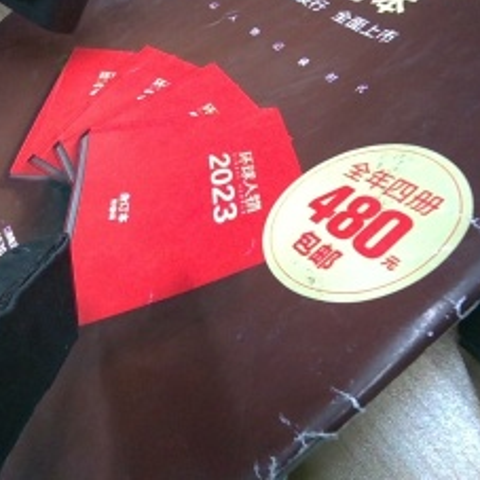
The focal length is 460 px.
The round yellow sticker is approximately 4.0 centimeters in width.
The image puts the cover at a depth of 10.0 centimeters.
